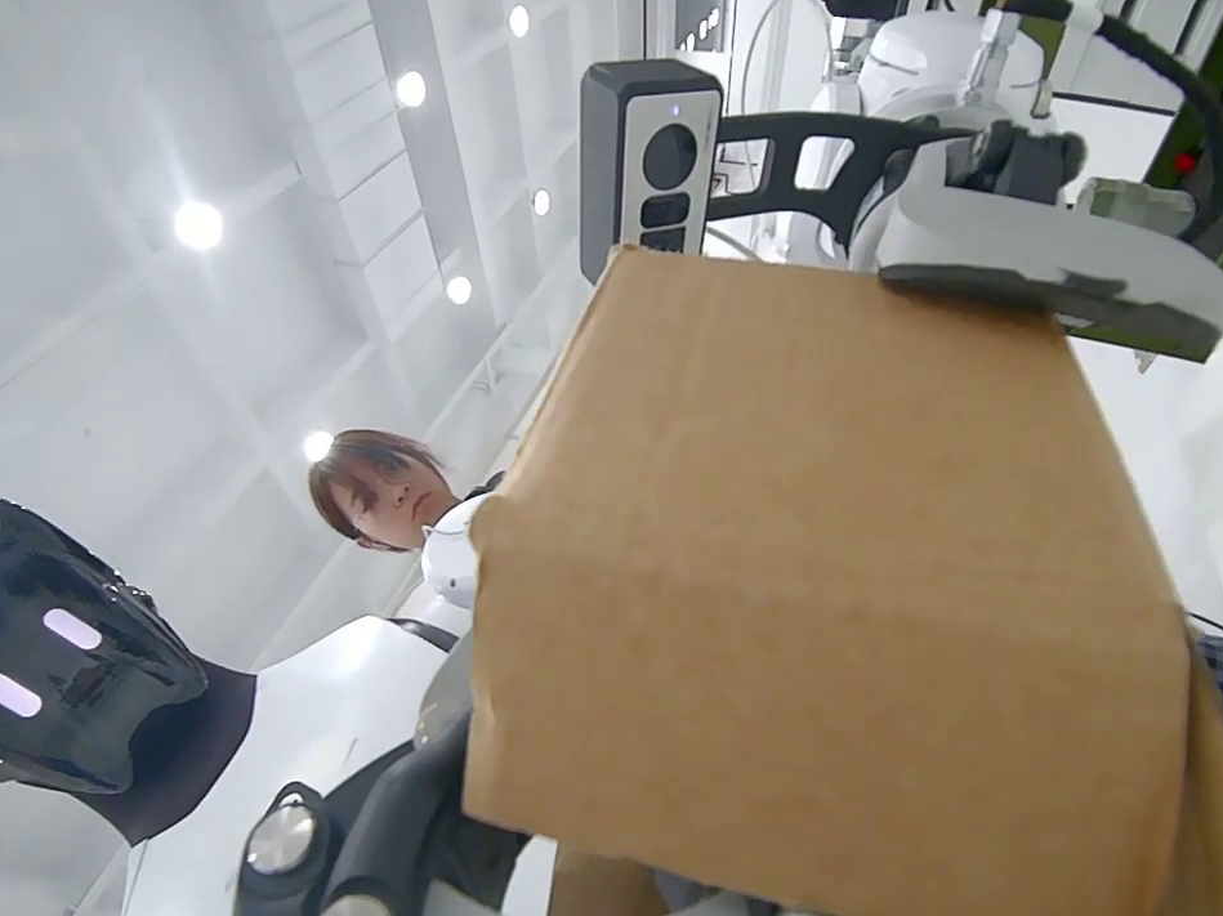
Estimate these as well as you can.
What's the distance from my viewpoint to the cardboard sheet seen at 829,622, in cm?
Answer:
6 centimeters
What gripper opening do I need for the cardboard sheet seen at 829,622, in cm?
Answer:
8 centimeters
